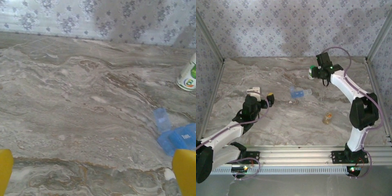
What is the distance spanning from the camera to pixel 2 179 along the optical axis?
0.08m

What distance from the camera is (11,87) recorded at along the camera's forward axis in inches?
12.26

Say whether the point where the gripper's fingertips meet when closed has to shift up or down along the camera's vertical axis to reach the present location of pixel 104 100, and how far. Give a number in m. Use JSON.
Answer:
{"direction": "up", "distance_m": 0.030}

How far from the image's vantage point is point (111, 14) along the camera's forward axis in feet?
1.56

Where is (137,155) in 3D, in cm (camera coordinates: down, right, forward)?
(9.4, 6.5, 26.5)

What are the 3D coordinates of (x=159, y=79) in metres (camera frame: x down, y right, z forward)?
(-0.047, 0.160, 0.425)

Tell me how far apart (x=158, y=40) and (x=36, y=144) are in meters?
0.52

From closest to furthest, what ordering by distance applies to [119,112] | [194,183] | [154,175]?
1. [194,183]
2. [154,175]
3. [119,112]

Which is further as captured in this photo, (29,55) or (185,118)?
(29,55)

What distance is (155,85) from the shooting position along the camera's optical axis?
15.98 inches

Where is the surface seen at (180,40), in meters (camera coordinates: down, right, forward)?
(-0.205, 0.297, 0.587)

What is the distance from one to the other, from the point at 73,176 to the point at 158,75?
339mm

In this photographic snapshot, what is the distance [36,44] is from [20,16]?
95mm

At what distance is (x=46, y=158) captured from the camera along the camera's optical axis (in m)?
0.23

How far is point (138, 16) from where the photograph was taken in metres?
0.50

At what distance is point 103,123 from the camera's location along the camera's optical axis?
0.29 m

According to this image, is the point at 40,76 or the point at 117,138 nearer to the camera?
the point at 117,138

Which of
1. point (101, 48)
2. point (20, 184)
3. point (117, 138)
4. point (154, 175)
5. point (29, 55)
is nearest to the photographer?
point (20, 184)

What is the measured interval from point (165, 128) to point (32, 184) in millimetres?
229

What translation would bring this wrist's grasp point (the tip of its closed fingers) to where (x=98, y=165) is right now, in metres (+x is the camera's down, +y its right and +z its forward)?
(0.066, 0.004, 0.148)

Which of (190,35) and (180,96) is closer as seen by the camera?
(180,96)

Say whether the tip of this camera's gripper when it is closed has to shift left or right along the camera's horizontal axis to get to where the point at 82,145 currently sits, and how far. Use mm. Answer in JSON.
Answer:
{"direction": "left", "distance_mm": 22}

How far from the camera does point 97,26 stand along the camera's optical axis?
0.49m

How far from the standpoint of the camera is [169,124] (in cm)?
29.4

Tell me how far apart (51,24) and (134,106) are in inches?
13.43

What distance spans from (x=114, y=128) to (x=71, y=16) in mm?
352

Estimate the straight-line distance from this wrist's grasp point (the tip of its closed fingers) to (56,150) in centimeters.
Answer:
16.8
